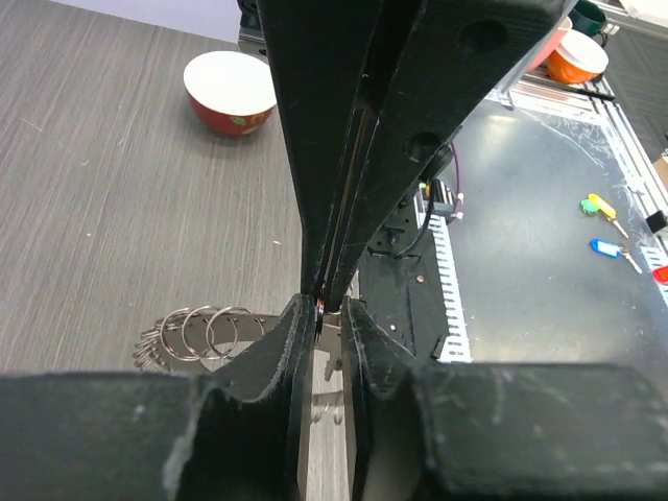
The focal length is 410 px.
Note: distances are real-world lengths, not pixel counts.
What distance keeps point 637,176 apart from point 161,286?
800mm

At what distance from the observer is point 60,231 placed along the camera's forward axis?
408 millimetres

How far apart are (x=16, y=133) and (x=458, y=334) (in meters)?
0.546

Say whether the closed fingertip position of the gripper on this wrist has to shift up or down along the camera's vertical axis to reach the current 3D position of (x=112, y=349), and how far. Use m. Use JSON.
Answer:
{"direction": "down", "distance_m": 0.069}

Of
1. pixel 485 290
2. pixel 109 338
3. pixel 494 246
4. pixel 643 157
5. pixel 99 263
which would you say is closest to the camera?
pixel 109 338

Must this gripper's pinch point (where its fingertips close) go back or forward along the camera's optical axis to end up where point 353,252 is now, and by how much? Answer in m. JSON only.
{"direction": "back", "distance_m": 0.021}

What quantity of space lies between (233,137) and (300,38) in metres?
0.484

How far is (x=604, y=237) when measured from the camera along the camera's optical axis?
24.31 inches

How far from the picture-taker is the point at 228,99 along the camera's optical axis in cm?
52.8

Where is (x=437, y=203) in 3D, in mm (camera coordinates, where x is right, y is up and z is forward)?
(141, 68, 561)

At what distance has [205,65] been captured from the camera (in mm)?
509

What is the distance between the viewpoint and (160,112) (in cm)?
52.0

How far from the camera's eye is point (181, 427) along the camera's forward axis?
0.102ft

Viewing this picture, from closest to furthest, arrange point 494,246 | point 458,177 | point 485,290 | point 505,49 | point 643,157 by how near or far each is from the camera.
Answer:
1. point 505,49
2. point 485,290
3. point 494,246
4. point 458,177
5. point 643,157

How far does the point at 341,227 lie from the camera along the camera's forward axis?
122 mm

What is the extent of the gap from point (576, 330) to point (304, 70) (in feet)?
1.803

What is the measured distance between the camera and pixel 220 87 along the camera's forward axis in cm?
52.6

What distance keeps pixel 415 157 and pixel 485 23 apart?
0.038 meters

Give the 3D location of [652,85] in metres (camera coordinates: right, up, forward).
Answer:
(1.791, 0.944, 2.283)

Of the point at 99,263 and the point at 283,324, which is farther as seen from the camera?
the point at 99,263

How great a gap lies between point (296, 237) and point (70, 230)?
0.767 feet

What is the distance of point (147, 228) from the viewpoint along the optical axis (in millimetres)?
435

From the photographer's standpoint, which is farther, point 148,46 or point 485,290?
point 148,46

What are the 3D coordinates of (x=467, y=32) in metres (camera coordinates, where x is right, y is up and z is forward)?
(0.022, 0.037, 0.069)

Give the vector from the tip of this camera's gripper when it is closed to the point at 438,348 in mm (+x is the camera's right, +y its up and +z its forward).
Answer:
(116, -86, 296)

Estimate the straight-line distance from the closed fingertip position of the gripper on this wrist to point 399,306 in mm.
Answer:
327

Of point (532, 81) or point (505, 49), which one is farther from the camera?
point (532, 81)
